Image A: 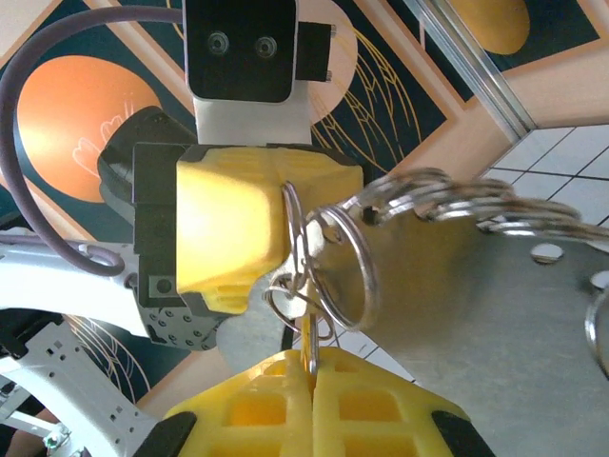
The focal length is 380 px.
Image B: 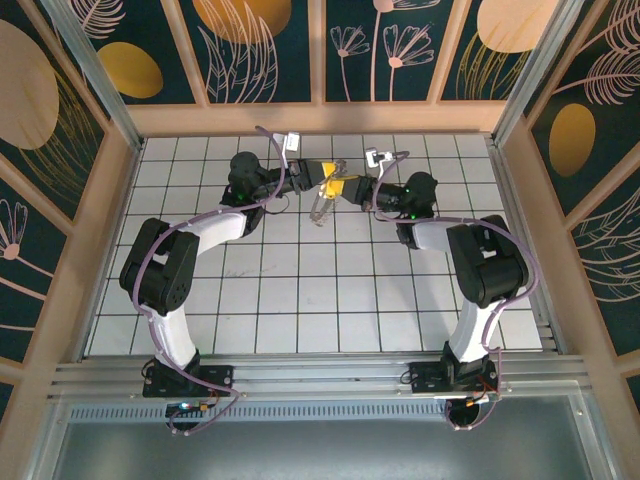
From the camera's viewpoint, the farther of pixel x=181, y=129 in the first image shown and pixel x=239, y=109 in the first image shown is pixel x=181, y=129 in the first image shown.
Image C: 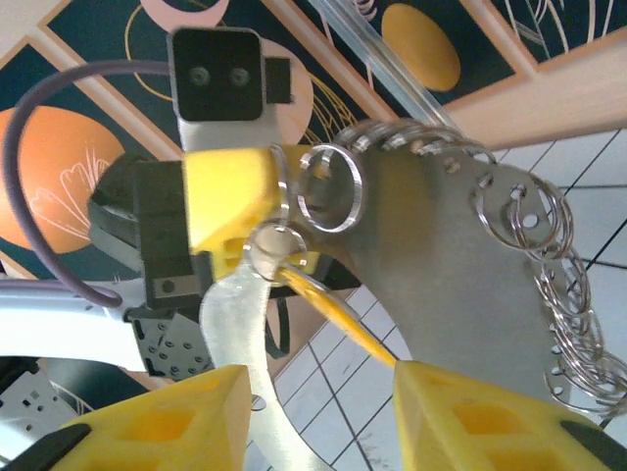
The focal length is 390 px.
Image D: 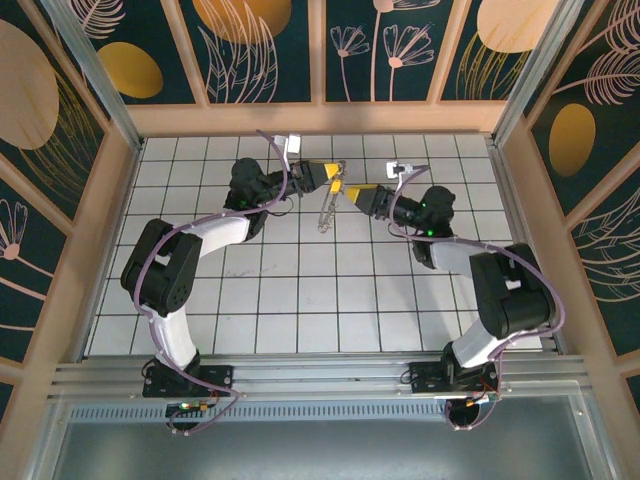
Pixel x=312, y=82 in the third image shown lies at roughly 758 mm from the camera.
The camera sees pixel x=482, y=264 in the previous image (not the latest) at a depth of 131 mm.
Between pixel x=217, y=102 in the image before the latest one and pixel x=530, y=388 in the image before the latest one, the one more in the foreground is pixel x=530, y=388 in the image before the latest one.
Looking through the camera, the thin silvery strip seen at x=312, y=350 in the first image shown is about 82 mm away.
